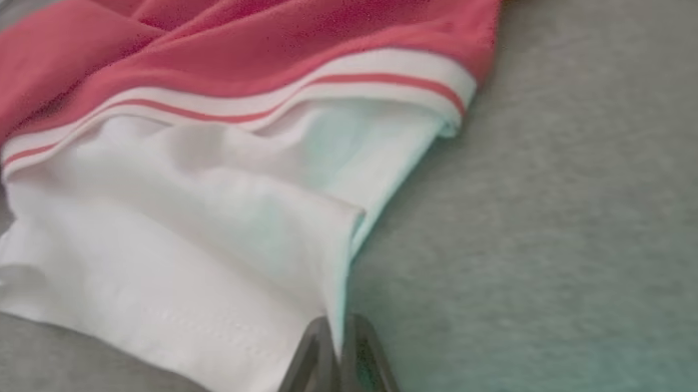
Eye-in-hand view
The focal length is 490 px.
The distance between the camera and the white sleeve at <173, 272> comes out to 0.121 meters.
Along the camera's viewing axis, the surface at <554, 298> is 0.092 meters out.
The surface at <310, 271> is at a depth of 0.107 meters.
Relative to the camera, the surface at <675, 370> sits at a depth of 0.078 meters.
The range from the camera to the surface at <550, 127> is 0.118 meters.
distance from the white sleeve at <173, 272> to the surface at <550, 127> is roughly 0.096 meters
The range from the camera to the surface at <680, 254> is 0.090 meters.
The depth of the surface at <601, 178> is 0.105 meters.
